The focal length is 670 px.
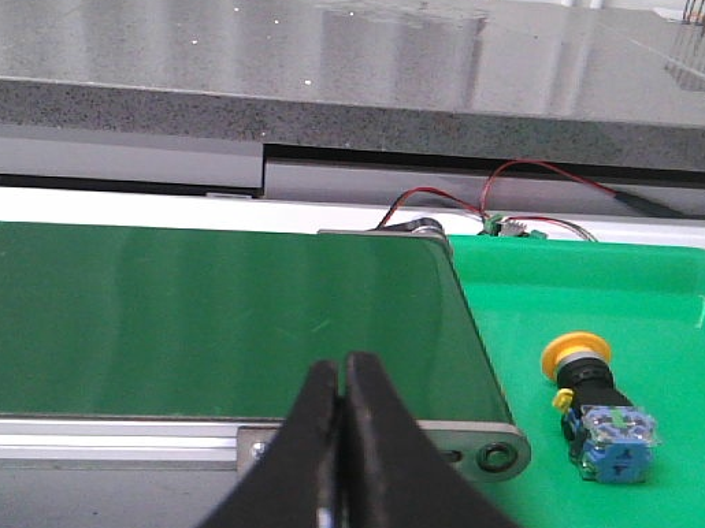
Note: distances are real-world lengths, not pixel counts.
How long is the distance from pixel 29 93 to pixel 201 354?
33.0 centimetres

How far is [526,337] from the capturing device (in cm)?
43.7

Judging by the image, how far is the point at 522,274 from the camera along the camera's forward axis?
0.482 meters

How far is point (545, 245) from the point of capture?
1.579ft

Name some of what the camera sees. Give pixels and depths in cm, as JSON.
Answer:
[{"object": "button", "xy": [596, 408], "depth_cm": 34.3}, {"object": "green tray", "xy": [698, 311], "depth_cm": 47.9}]

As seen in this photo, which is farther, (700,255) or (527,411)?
(700,255)

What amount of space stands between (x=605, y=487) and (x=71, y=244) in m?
0.298

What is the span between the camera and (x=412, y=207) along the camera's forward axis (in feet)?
1.918

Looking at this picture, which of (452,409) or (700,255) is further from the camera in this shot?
(700,255)

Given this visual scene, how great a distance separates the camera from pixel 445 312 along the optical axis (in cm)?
33.7

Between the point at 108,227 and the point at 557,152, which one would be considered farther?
the point at 557,152

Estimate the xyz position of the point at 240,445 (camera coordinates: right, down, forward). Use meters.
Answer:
(-0.043, 0.069, 0.262)

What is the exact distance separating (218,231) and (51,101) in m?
0.228

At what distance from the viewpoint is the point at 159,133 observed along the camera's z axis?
0.530 metres

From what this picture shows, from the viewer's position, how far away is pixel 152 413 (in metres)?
0.260

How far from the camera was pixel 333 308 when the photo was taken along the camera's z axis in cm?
33.1

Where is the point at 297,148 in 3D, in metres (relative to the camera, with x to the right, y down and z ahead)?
(-0.047, -0.099, 0.571)

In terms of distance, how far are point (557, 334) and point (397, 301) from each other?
152mm
